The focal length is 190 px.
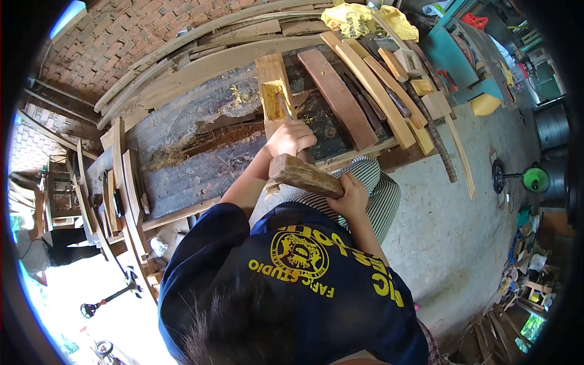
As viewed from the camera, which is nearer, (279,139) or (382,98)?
(279,139)

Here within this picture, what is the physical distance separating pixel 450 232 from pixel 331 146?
159.9 centimetres

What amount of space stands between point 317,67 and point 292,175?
1.242 ft

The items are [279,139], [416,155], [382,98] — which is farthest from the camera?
[416,155]

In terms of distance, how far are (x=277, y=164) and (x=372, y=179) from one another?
45.2 cm

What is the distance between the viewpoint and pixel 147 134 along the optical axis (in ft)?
1.725

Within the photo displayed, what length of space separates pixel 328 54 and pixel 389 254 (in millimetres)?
1325

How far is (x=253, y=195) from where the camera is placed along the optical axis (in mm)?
423

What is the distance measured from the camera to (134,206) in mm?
477

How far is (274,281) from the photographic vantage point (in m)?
0.184

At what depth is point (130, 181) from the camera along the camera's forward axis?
0.484 meters

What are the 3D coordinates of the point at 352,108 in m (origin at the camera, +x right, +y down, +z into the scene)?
(0.163, -0.209, 0.475)

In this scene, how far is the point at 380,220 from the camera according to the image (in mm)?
612

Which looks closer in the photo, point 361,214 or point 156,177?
point 361,214

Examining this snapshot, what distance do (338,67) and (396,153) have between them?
1.559 feet

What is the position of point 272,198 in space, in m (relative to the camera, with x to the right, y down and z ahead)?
(-0.137, 0.100, 1.196)

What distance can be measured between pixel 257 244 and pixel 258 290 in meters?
0.082

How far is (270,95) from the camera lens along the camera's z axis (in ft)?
1.614

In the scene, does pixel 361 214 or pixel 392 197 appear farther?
pixel 392 197

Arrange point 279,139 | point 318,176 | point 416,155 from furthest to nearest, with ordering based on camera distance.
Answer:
point 416,155, point 279,139, point 318,176

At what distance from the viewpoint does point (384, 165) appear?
88.6 centimetres

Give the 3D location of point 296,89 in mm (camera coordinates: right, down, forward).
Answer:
(9, -292, 531)

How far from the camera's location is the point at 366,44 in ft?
1.681
